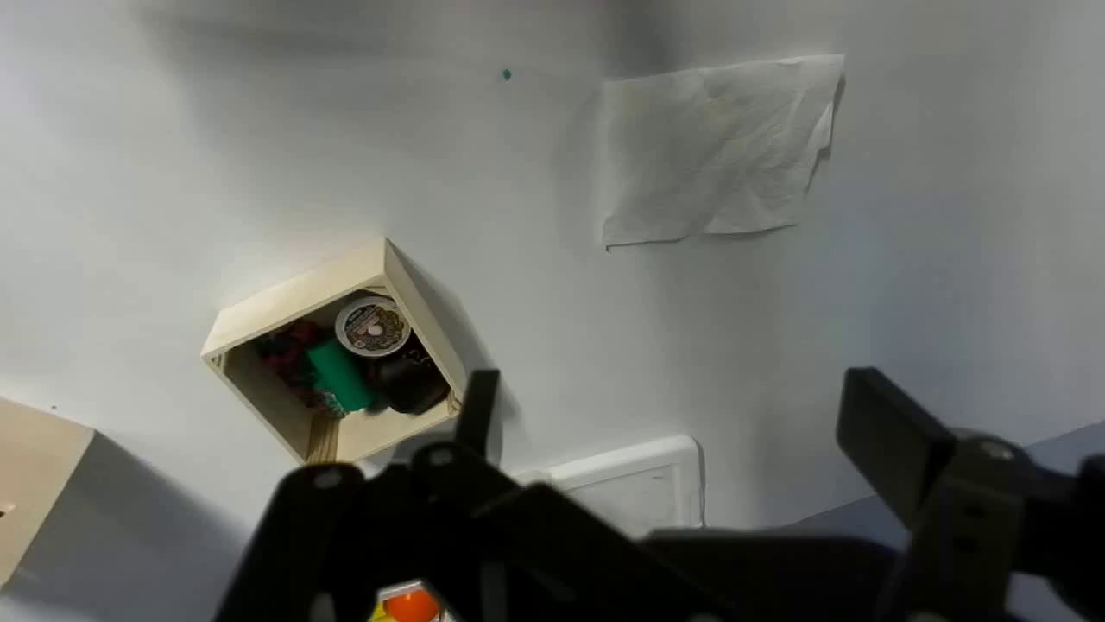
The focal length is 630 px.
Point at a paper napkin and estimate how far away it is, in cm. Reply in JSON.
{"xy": [716, 150], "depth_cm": 48.4}
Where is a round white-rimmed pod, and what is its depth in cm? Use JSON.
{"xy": [373, 326], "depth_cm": 43.9}
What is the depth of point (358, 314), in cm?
43.1
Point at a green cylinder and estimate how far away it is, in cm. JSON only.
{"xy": [338, 376], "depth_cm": 46.8}
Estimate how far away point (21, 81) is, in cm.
36.6
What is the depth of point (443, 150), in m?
0.44
